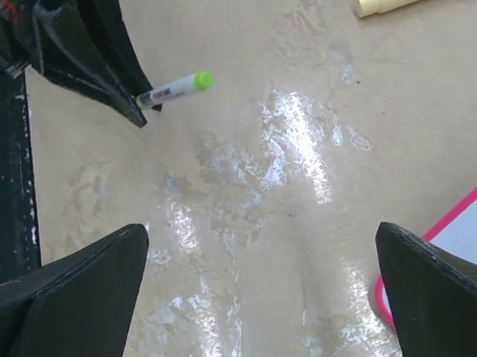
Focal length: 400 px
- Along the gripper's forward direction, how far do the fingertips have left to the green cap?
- 102mm.
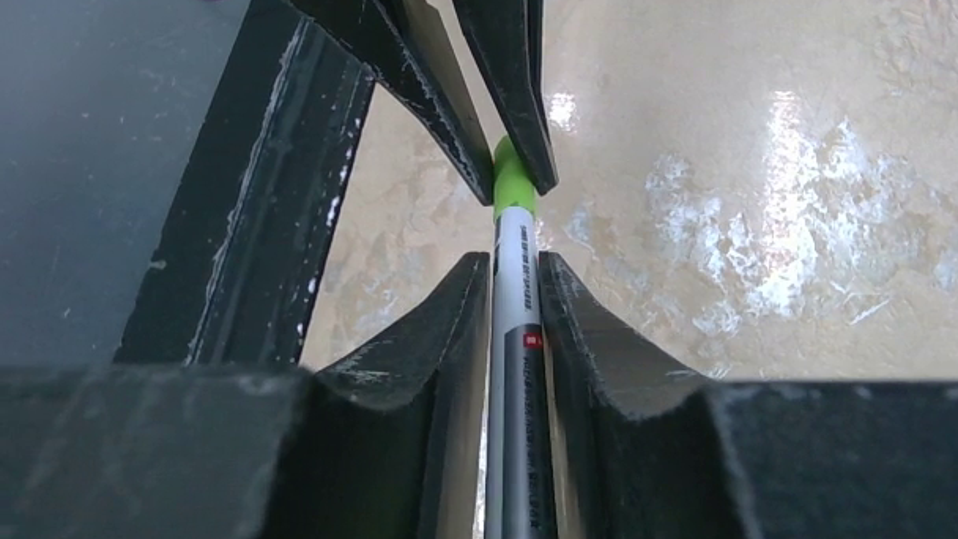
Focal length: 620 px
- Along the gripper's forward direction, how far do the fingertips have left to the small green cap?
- 26mm.
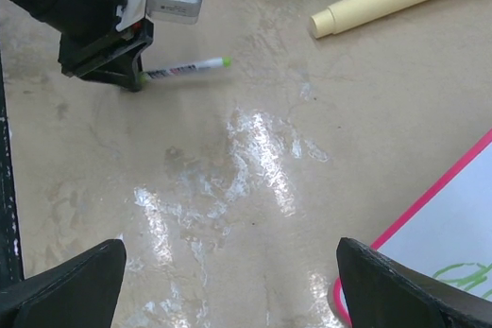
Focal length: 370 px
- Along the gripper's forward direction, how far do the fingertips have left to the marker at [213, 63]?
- 314mm.
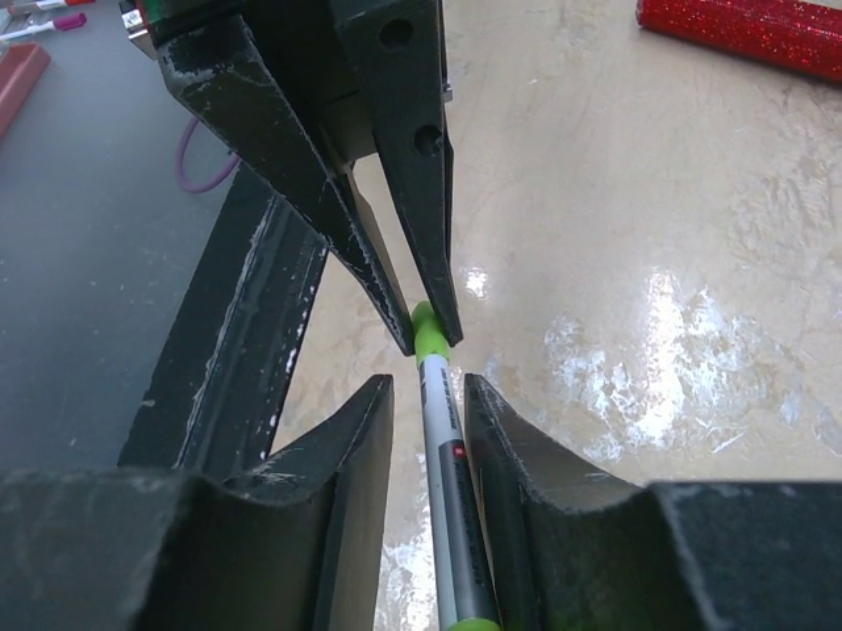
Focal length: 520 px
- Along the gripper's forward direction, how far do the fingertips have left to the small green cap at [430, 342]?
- 24mm.
